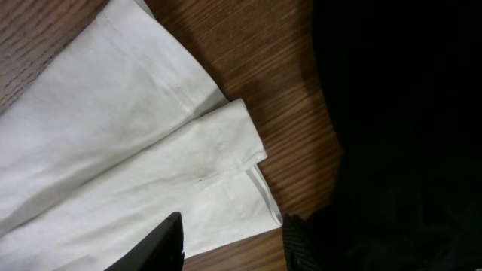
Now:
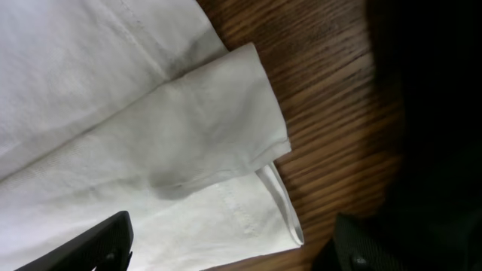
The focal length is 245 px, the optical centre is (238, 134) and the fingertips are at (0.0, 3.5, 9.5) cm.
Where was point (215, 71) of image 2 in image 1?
[222, 113]
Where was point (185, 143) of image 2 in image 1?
[204, 153]
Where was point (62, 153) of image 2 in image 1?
[130, 162]
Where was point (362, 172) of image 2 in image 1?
[318, 172]
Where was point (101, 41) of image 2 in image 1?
[157, 98]
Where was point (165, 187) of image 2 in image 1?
[190, 181]
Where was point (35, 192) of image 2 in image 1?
[110, 187]
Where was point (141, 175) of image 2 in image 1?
[175, 175]
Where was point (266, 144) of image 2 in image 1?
[251, 153]
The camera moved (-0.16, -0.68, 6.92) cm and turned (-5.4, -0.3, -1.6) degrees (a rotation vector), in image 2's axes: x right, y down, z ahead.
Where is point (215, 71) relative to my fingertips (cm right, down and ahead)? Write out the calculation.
Match in image 1: (222, 113)
Lens distortion: small
Corrected for the turn = (222, 113) rotated by (5.4, 0.3, 1.6) degrees = (224, 89)
Parallax in y = 89 - 71 = 18 px
Pixels from centre = 89 - 134 = -45 px
Depth = (focal length * move down - pixels from centre * move ahead) / parallax = (245 * (-0.68) - (-45) * 6.92) / 18 = (-166.6 - (-311.4)) / 18 = 144.8 / 18 = 8.0 cm
Right of the camera = (x - centre x) * depth / focal length = (215 - 238) * 8.0 / 245 = -0.8 cm
Down from the camera = (y - centre y) * depth / focal length = (71 - 134) * 8.0 / 245 = -2.1 cm
From the fingertips = (right, down, depth) - fingertips = (-0.8, -2.1, 8.0) - (0.0, 3.5, 9.5) = (-0.8, -5.6, -1.5) cm
Between the fingers? no
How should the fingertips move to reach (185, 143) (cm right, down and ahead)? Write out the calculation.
Match in image 1: (204, 153)
Lens distortion: small
Corrected for the turn = (204, 153) rotated by (5.4, 0.3, 1.6) degrees = (205, 129)
Parallax in x = 205 - 185 = 20 px
Pixels from centre = 205 - 238 = -33 px
Depth = (focal length * move right - pixels from centre * move ahead) / parallax = (245 * (-0.16) - (-33) * 6.92) / 20 = (-39.2 - (-228.36)) / 20 = 189.16 / 20 = 9.5 cm
Right of the camera = (x - centre x) * depth / focal length = (185 - 238) * 9.5 / 245 = -2.1 cm
Down from the camera = (y - centre y) * depth / focal length = (143 - 134) * 9.5 / 245 = 0.3 cm
From the fingertips = (right, down, depth) - fingertips = (-2.1, 0.3, 9.5) - (0.0, 3.5, 9.5) = (-2.1, -3.2, 0.0) cm
Between the fingers? no
